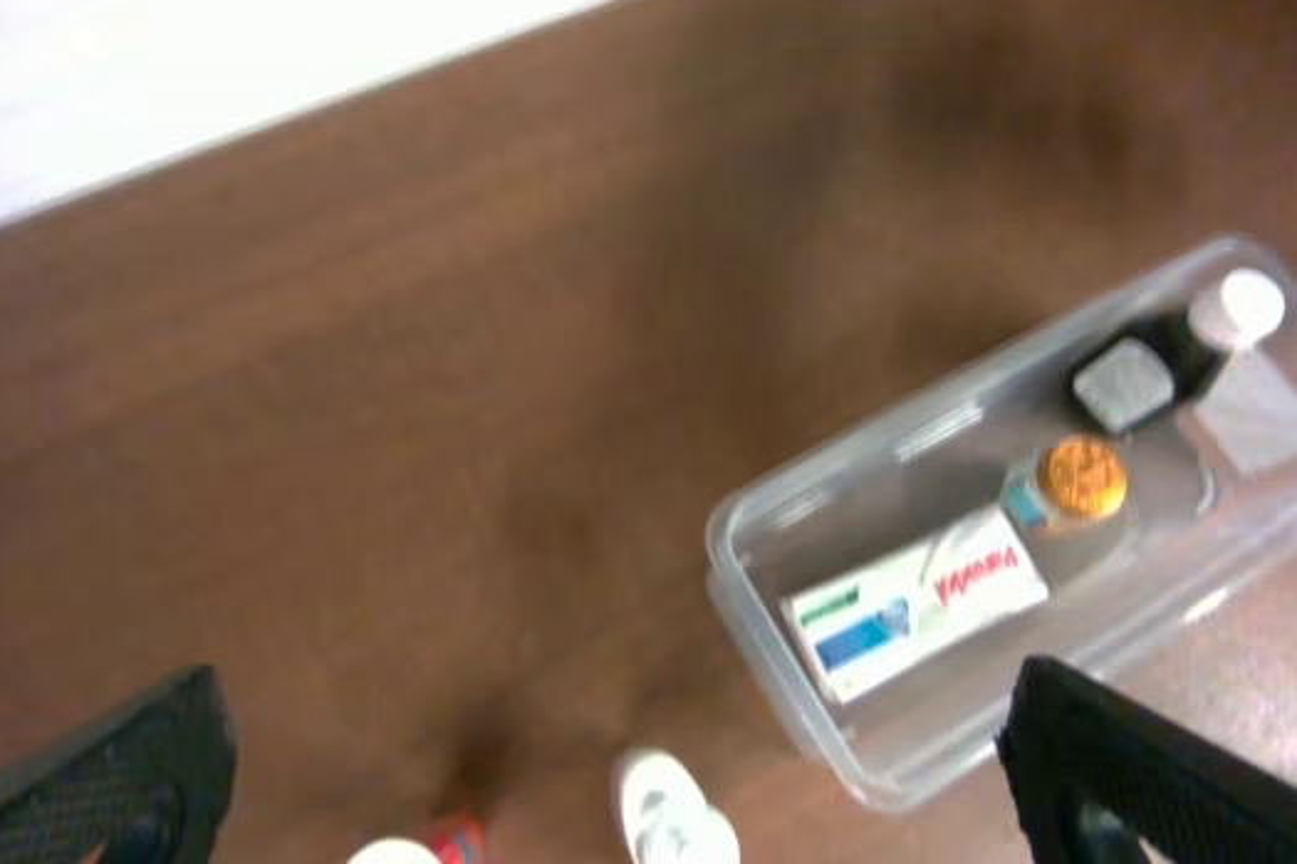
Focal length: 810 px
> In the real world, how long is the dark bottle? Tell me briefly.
My estimate is 111 mm.
